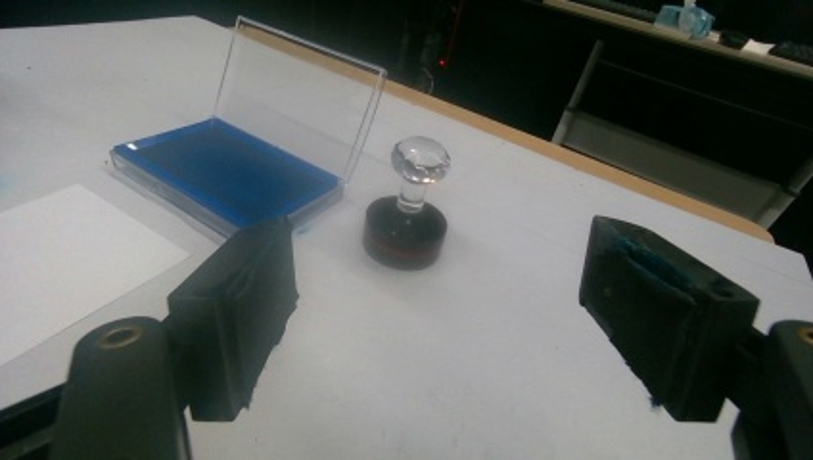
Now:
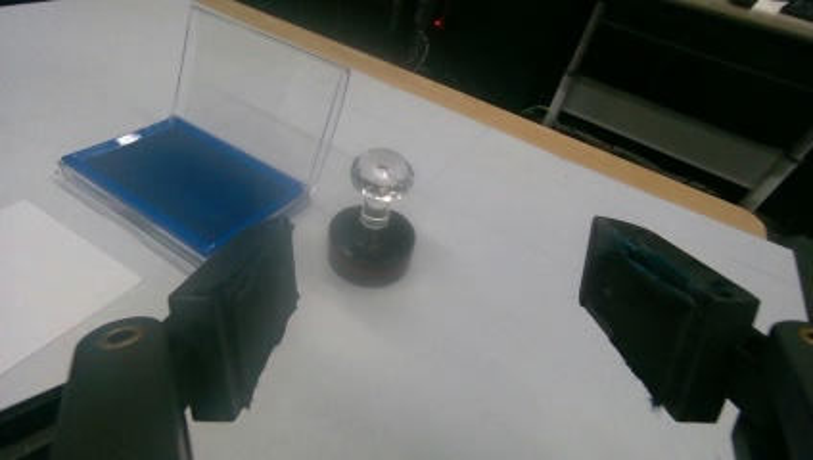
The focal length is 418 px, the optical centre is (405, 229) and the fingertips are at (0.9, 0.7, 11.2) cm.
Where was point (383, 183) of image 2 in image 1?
[424, 163]
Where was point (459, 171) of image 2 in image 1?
[481, 175]
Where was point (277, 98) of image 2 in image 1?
[310, 108]
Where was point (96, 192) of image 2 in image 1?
[144, 178]
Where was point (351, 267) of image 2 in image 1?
[389, 248]
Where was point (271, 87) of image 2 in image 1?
[305, 99]
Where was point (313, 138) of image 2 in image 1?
[345, 143]
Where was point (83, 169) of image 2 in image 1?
[133, 157]
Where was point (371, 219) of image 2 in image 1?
[407, 204]
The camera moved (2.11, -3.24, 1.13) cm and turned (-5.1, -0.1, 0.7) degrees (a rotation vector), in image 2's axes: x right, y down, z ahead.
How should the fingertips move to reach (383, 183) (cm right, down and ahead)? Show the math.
Same point in image 1: (424, 163)
Lens distortion: small
Corrected for the turn = (424, 163) rotated by (5.1, 0.1, -0.7) degrees = (424, 124)
Shift in y = 124 - 183 = -59 px
Pixels from centre = 124 - 229 = -105 px
Depth = (focal length * move down - pixels from centre * move ahead) / shift = (418 * (-3.24) - (-105) * 1.13) / (-59) = (-1354.32 - (-118.65)) / (-59) = -1235.67 / (-59) = 20.9 cm
Right of the camera = (x - centre x) * depth / focal length = (383 - 405) * 20.9 / 418 = -1.1 cm
Down from the camera = (y - centre y) * depth / focal length = (183 - 229) * 20.9 / 418 = -2.3 cm
From the fingertips = (right, down, depth) - fingertips = (-1.1, -2.3, 20.9) - (0.9, 0.7, 11.2) = (-2.0, -3.0, 9.7) cm
Between the fingers? no
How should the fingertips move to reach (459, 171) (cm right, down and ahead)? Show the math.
Same point in image 1: (481, 175)
Lens distortion: small
Corrected for the turn = (481, 175) rotated by (5.1, 0.1, -0.7) degrees = (482, 136)
Shift in y = 136 - 171 = -35 px
Pixels from centre = 136 - 229 = -93 px
Depth = (focal length * move down - pixels from centre * move ahead) / shift = (418 * (-3.24) - (-93) * 1.13) / (-35) = (-1354.32 - (-105.09)) / (-35) = -1249.23 / (-35) = 35.7 cm
Right of the camera = (x - centre x) * depth / focal length = (459 - 405) * 35.7 / 418 = 4.6 cm
Down from the camera = (y - centre y) * depth / focal length = (171 - 229) * 35.7 / 418 = -5.0 cm
From the fingertips = (right, down, depth) - fingertips = (4.6, -5.0, 35.7) - (0.9, 0.7, 11.2) = (3.7, -5.7, 24.5) cm
Between the fingers? no
